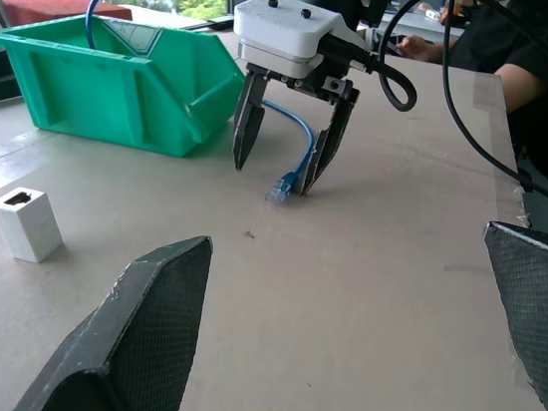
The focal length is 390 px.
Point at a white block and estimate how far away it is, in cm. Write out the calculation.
Pixel: (24, 213)
Edge pixels: (13, 191), (46, 257)
Span in the image = √((46 - 13)² + (257 - 191)²) = 74 px
Actual span ≈ 3.9 cm
Depth = focal length · actual span / span in the image = 390 · 3.9 / 74 = 20.6 cm
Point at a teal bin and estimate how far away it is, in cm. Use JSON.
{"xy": [156, 89], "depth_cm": 29.6}
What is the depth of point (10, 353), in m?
0.165
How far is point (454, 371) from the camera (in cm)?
18.0
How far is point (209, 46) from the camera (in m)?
0.378
